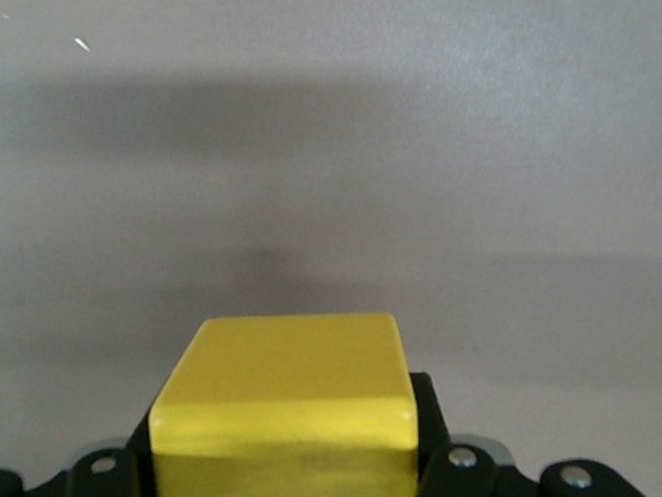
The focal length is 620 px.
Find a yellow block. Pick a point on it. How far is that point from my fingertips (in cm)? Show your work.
Where the fingertips would meet: at (299, 402), depth ≈ 16.4 cm
Yellow block: at (284, 414), depth ≈ 11.9 cm
Ahead = object depth - fingertip depth = 11.9 - 16.4 = -4.5 cm
Right of the fingertips ≈ 0.0 cm
Down from the fingertips ≈ -1.4 cm
Distance = √(ahead² + right² + down²) = √((-4.5)² + 0.0² + (-1.4)²) = 4.7 cm
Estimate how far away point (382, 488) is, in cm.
11.8
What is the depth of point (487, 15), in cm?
23.5
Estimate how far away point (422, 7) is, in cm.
23.5
